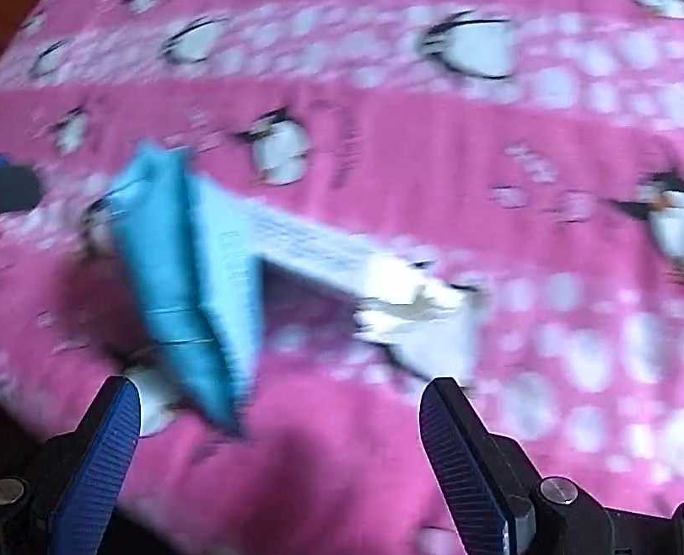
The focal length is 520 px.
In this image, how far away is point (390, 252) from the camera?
215mm

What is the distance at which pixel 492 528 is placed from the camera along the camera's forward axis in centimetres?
7.6

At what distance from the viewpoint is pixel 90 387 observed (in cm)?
18.1

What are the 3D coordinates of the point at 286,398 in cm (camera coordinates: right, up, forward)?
(-1.9, -4.3, 18.2)

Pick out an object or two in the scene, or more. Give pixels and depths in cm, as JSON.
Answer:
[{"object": "wrapper", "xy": [184, 281], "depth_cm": 14.0}]

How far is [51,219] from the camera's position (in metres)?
0.31

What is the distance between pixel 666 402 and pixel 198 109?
11.11 inches

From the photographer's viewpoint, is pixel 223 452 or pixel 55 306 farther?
pixel 55 306

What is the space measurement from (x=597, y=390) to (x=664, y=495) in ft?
0.15

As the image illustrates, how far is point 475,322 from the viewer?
188mm

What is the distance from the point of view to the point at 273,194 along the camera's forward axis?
0.25 meters

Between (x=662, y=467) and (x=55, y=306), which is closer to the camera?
(x=662, y=467)

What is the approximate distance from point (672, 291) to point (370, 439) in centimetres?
12.2

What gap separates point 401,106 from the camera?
24.0cm

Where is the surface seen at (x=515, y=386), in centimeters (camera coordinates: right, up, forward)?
(6.1, -3.7, 17.1)

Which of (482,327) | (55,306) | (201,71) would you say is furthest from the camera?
(201,71)

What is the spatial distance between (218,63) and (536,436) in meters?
0.28

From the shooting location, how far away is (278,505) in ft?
0.47
